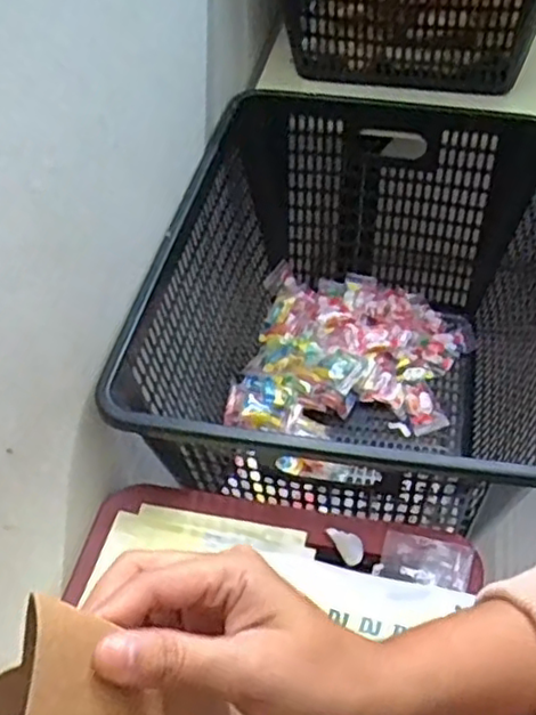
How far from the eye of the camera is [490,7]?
3.089ft

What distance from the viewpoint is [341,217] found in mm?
1125

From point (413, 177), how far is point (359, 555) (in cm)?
59.7

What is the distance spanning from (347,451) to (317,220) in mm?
604

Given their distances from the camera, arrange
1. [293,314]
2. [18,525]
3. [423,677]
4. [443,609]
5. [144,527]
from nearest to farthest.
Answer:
[423,677], [18,525], [443,609], [144,527], [293,314]

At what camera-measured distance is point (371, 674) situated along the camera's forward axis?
0.853ft

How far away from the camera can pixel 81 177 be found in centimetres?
62.3

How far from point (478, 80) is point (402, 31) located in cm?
13.2

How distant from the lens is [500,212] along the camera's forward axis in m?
1.055

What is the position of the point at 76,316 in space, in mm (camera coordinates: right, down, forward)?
(-160, -34, 636)

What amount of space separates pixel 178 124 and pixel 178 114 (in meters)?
0.011

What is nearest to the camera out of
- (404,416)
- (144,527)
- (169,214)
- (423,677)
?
(423,677)

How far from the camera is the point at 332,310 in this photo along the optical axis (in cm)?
111.4

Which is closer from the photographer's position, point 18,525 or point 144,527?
point 18,525

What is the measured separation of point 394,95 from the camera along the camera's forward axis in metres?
1.023

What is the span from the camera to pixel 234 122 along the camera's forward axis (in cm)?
100.9

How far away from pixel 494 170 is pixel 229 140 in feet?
1.208

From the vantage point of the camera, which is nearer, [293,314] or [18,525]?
[18,525]

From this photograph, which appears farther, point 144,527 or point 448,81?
point 448,81

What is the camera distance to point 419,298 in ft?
3.797

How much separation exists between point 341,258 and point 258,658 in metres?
0.960

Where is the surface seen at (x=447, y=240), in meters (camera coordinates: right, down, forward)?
(0.275, -0.179, 1.106)

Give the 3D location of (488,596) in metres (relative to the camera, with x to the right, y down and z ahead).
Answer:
(0.106, 0.115, 0.339)
